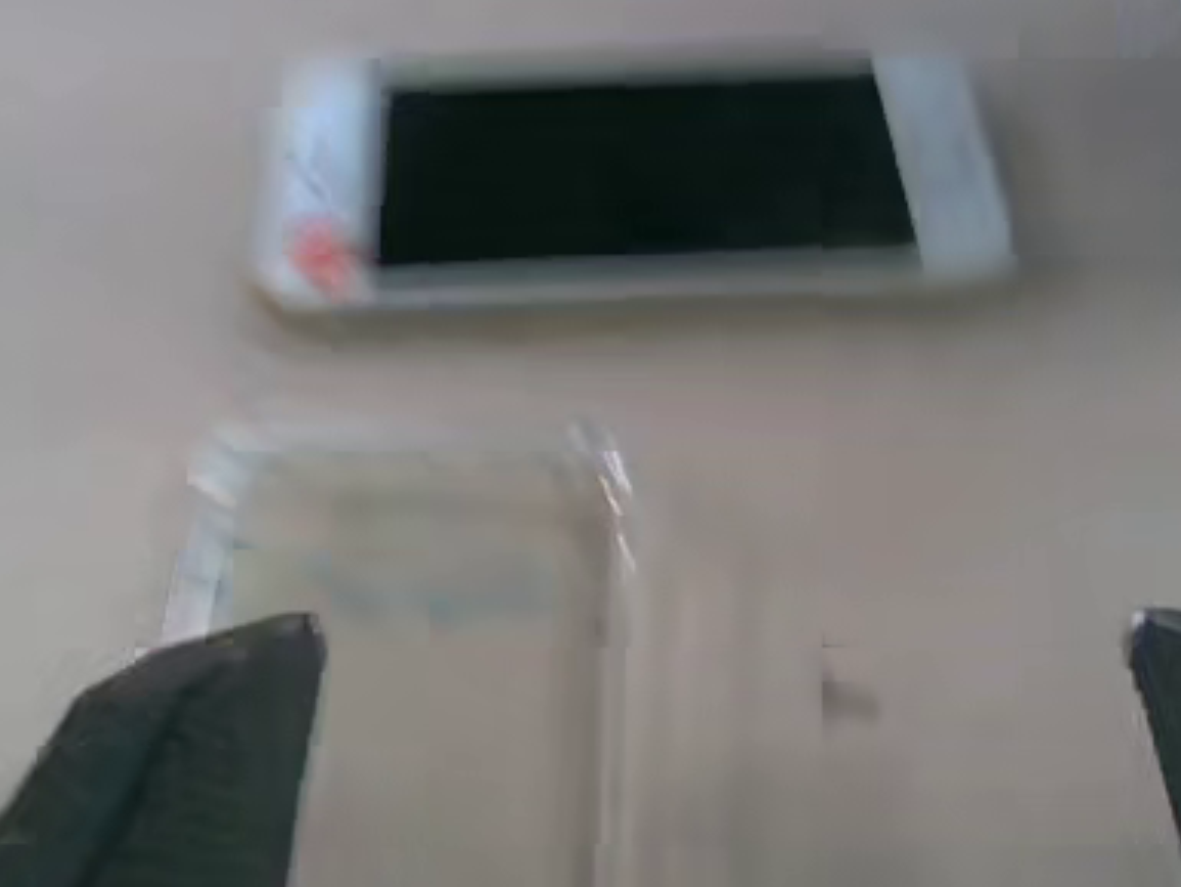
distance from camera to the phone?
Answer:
0.199 metres
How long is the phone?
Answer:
0.121 metres
